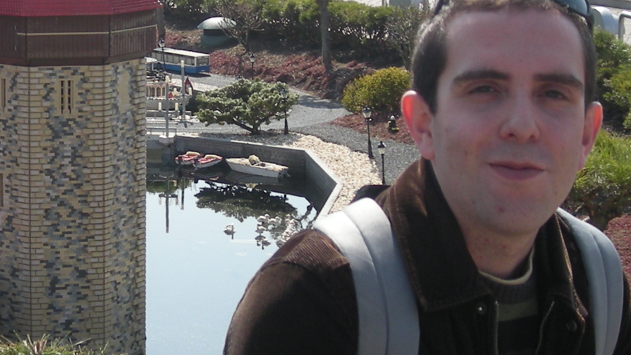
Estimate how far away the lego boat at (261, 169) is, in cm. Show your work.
Edges: (227, 164), (288, 172)
Actual size ≈ 33.9 cm
Size in the image = sqrt((288 - 227)^2 + (172 - 164)^2) = 62 px
Focal length ≈ 1680 px
Depth = focal length * actual size / size in the image = 1680 * 33.9 / 62 = 918.6 cm
